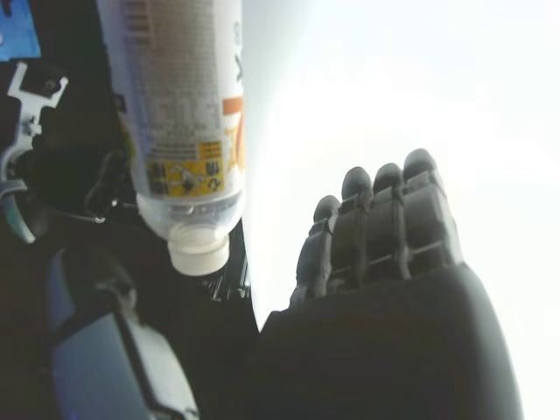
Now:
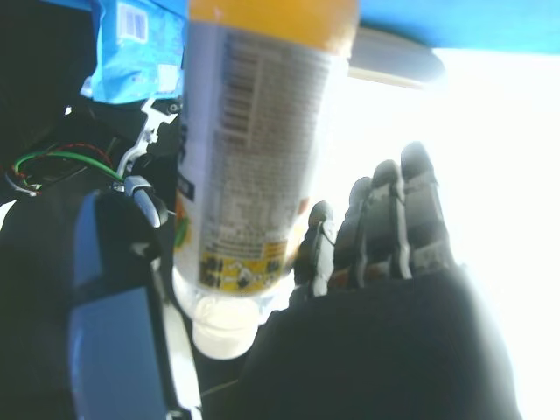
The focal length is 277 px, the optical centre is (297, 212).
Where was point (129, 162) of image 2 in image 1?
[10, 164]
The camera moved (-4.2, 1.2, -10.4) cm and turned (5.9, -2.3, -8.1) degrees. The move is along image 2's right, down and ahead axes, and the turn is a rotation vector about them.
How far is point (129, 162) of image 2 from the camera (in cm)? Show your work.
Same point in image 1: (10, 164)
Lens distortion: too large to triangulate
Estimated depth: about 40.4 cm
